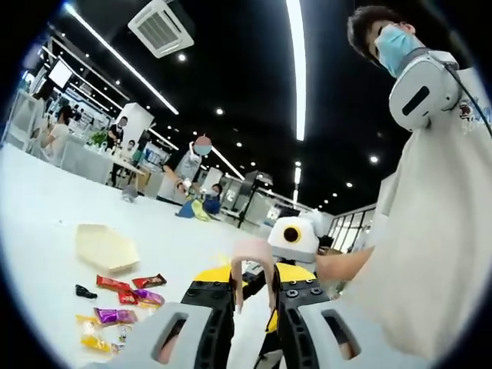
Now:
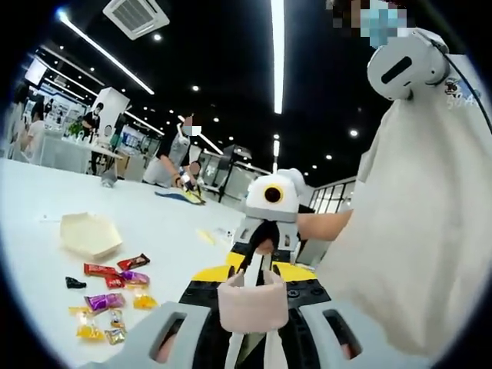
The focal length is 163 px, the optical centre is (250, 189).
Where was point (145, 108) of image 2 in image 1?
[169, 127]
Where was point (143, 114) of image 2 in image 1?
[167, 133]
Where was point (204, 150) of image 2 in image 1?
[226, 174]
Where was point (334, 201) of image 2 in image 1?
[353, 229]
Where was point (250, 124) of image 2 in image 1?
[273, 150]
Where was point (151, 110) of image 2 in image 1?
[175, 130]
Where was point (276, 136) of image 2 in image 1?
[297, 163]
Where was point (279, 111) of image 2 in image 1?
[301, 139]
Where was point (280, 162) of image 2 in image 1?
[300, 189]
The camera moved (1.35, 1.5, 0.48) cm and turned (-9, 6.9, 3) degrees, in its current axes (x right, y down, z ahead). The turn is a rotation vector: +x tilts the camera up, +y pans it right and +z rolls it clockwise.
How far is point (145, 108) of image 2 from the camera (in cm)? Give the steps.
Same point in image 1: (169, 127)
Lens distortion: too large to triangulate
Estimated depth: about 432.0 cm
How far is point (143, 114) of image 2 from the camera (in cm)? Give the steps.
Same point in image 1: (167, 133)
Lens distortion: too large to triangulate
Estimated depth: about 456.5 cm
